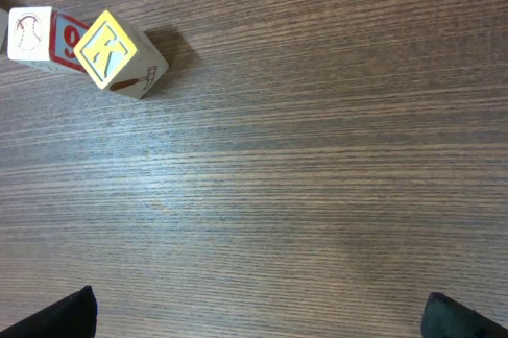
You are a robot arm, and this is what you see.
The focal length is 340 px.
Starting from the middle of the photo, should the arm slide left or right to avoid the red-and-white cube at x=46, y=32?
Right.
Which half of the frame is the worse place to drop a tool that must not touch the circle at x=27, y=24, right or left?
Left.
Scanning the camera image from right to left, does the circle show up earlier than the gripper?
No.
